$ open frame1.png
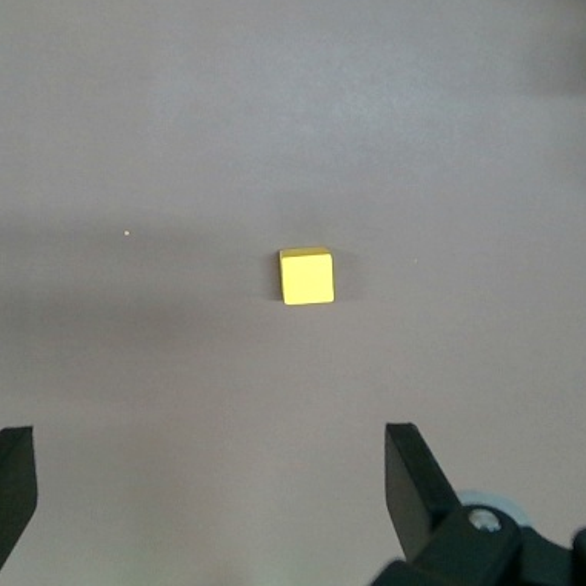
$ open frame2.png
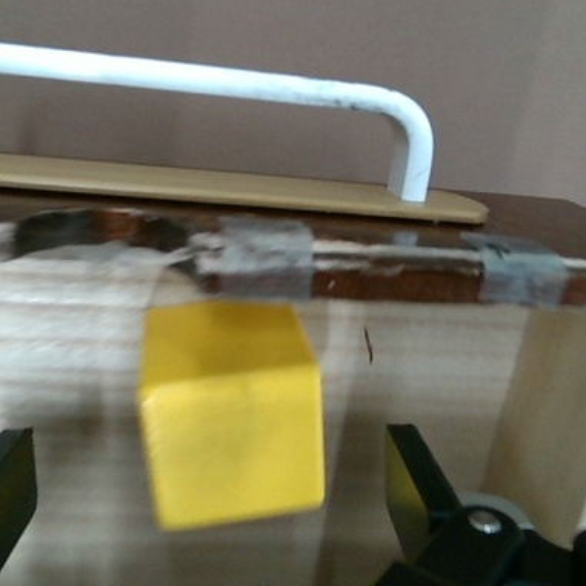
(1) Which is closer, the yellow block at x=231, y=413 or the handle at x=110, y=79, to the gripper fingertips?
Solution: The yellow block.
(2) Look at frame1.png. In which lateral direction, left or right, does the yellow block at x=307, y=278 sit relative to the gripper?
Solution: Right.
